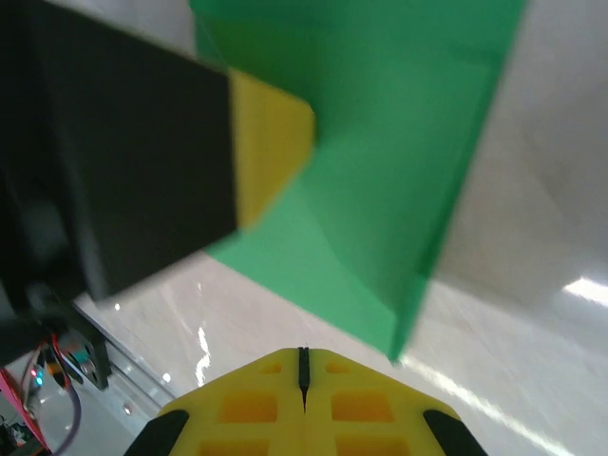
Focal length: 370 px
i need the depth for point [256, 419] 7.1 cm
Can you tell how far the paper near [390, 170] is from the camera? 10.3 cm
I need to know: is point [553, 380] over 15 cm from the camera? no
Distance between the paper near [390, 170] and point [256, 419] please 7.0 cm
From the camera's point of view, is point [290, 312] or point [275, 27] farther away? point [290, 312]
